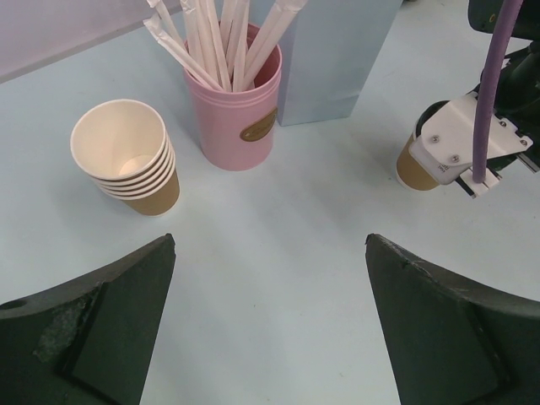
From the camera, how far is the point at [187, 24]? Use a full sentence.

The range from the camera to the point at [187, 24] is 338 mm.

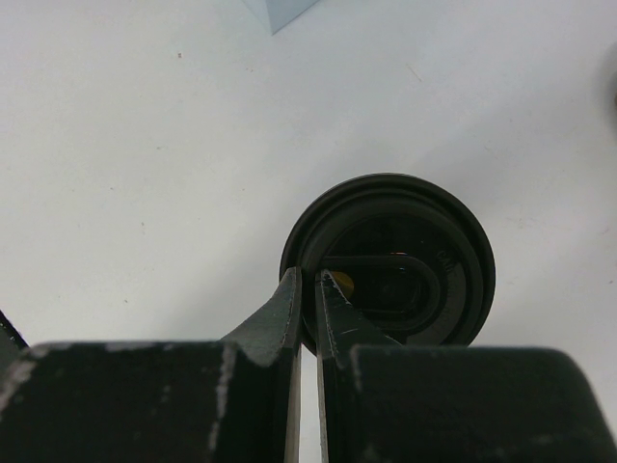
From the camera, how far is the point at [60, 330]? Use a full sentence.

The range from the camera to the point at [60, 330] is 305 mm.

